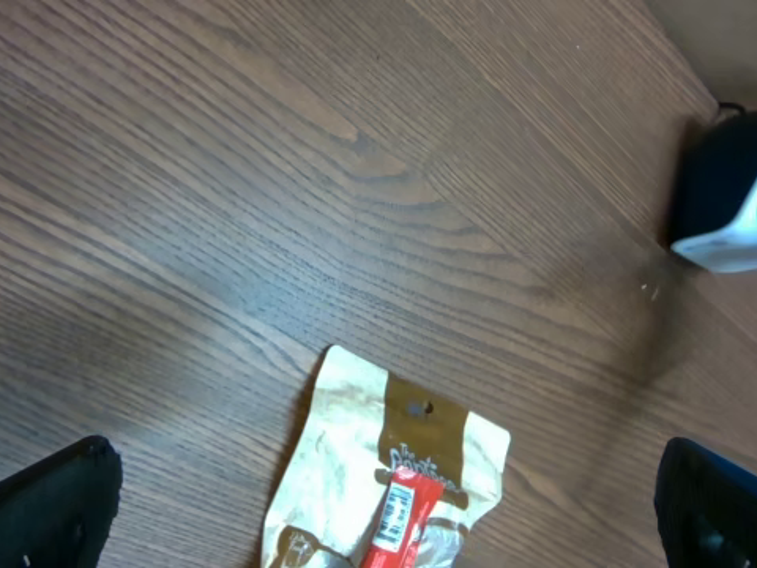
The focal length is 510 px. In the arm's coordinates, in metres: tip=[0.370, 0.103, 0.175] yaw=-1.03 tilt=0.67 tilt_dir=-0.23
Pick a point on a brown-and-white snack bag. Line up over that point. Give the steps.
Brown-and-white snack bag: at (382, 426)
Where the gripper would land: (202, 350)
Offset right in the image: about 0.094 m
Offset up in the image: about -0.045 m
Image right, in the arm's axes = (cos(yaw), sin(yaw)) = (cos(-1.03), sin(-1.03)) = (0.515, -0.857)
Image up, in the arm's axes = (-sin(yaw), cos(yaw)) = (0.857, 0.515)
Move = offset right * image right + offset up * image up = 0.094 * (0.515, -0.857) + (-0.045) * (0.857, 0.515) = (0.010, -0.104) m
Goal = tip + move = (0.370, 0.103) + (0.010, -0.104) = (0.380, -0.001) m
Length of the move = sqrt(0.010^2 + (-0.104)^2) = 0.104 m
Lined up to begin with (within 0.02 m)? 0.104 >= 0.02, so no
